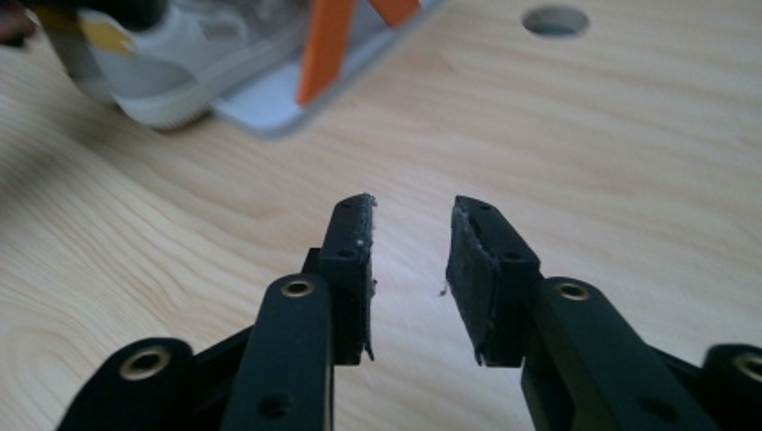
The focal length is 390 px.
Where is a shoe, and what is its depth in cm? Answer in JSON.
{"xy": [169, 65], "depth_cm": 23.8}
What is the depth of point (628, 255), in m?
0.182
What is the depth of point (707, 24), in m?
0.274
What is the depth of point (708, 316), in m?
0.162
